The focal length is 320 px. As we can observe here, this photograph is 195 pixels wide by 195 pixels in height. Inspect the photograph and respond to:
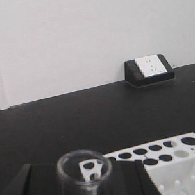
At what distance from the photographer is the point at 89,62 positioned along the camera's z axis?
3.451ft

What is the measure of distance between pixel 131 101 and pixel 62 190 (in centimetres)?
86.1

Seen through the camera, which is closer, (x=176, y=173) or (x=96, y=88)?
(x=176, y=173)

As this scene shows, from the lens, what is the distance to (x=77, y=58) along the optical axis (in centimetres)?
103.1

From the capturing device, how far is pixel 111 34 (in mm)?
1050

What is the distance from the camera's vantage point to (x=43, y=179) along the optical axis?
0.103 m

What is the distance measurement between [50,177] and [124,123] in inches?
28.65

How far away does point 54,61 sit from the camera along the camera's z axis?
3.290ft

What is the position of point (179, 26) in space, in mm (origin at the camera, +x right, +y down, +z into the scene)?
(288, -250, 1145)

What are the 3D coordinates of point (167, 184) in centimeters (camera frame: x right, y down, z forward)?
(11.2, 14.2, 51.6)

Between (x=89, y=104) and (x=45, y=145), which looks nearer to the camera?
(x=45, y=145)

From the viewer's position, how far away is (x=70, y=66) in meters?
1.030

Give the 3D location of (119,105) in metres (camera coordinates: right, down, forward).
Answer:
(0.065, 0.024, 0.927)

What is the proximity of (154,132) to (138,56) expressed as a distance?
41.6cm

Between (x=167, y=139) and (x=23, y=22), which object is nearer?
(x=167, y=139)

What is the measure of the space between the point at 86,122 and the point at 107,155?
310mm

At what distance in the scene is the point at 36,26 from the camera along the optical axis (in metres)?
0.944

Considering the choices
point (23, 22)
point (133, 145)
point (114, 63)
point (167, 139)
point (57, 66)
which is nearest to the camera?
point (167, 139)

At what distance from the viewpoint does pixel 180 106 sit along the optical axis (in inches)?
35.09

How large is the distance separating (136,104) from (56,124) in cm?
24.5

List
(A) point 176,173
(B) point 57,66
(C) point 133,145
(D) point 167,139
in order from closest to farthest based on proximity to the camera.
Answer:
(A) point 176,173 → (D) point 167,139 → (C) point 133,145 → (B) point 57,66

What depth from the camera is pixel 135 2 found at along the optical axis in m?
1.046

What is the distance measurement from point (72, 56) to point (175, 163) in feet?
1.995
